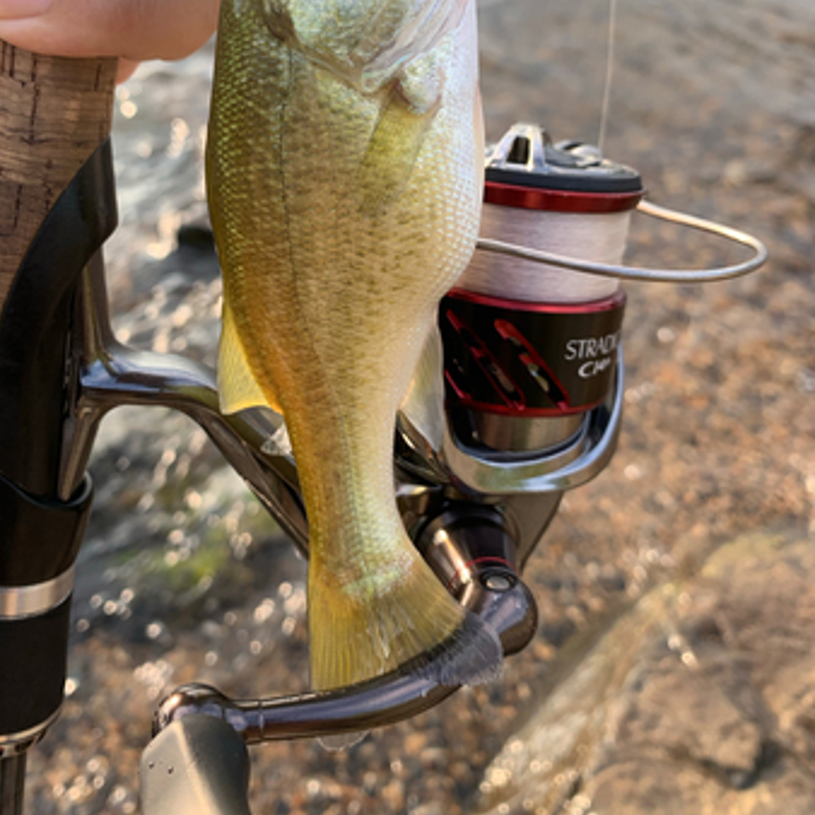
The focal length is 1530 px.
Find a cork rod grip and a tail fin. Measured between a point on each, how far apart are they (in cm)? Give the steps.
Cork rod grip: pixel (20, 172), depth ~ 34.6 cm
Tail fin: pixel (394, 630), depth ~ 29.8 cm
Difference in the image plane ~ 12.4 cm
Depth difference = 34.6 - 29.8 = 4.8 cm
Distance = sqrt(difference in the image plane**2 + depth difference**2) = sqrt(12.4**2 + 4.8**2) = 13.3 cm
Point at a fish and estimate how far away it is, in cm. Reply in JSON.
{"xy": [353, 177], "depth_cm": 29.7}
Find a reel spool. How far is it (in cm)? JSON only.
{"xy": [536, 321], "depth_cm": 34.3}
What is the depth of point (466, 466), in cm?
34.2
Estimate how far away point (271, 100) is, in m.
0.300
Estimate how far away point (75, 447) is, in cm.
36.1
